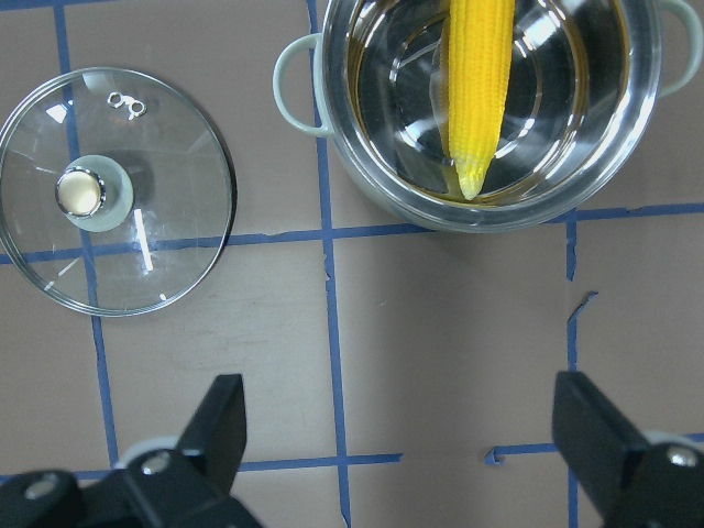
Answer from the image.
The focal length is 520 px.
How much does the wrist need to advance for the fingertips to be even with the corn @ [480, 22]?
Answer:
The along-axis distance from the fingertips to the corn works out to 25.4 cm.
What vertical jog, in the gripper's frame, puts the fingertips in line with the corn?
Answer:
In the eye-in-hand camera, the up/down gap between the gripper's aim and the corn is 16.4 cm up.
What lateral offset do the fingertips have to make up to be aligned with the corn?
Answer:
Lining my fingers up with the corn takes a sideways move of 6.9 cm right.
